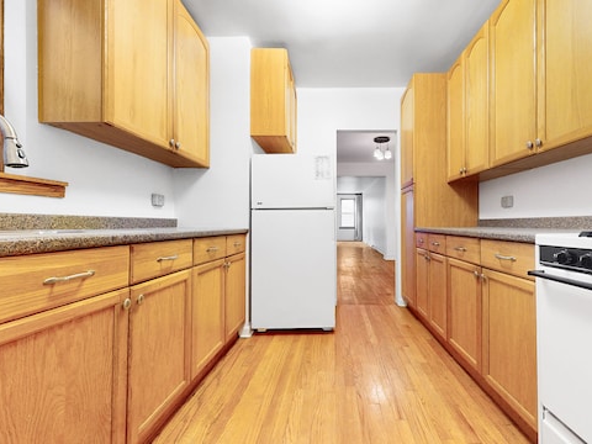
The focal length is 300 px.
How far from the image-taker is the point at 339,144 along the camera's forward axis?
18.2ft

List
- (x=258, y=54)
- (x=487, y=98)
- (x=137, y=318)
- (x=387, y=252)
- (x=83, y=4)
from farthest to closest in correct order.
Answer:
(x=387, y=252) > (x=258, y=54) > (x=487, y=98) > (x=83, y=4) > (x=137, y=318)

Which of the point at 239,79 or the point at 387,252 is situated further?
the point at 387,252

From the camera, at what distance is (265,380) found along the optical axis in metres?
1.73

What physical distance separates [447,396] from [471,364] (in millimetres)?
230

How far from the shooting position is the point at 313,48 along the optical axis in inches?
105

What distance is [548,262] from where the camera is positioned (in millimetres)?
899

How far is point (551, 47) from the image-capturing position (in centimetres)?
125

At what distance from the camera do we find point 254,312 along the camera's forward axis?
7.92ft

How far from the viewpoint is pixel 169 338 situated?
135 centimetres

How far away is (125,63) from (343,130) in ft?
7.36

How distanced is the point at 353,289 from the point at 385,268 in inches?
76.1

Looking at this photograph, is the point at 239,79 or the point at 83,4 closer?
the point at 83,4

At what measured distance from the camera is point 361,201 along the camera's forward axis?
12.6m

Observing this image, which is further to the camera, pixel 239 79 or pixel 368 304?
pixel 368 304

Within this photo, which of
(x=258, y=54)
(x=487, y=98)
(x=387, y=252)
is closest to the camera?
(x=487, y=98)

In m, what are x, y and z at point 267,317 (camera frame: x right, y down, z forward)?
(-0.21, 0.75, 2.41)

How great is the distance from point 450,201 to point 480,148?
0.69m

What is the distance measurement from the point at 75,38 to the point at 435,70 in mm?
2943

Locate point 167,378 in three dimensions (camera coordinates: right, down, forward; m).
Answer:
(-0.52, 0.65, 1.33)

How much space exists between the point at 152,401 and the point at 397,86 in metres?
3.43

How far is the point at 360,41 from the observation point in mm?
2494

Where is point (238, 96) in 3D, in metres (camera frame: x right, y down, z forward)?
(-0.44, -1.00, 2.49)
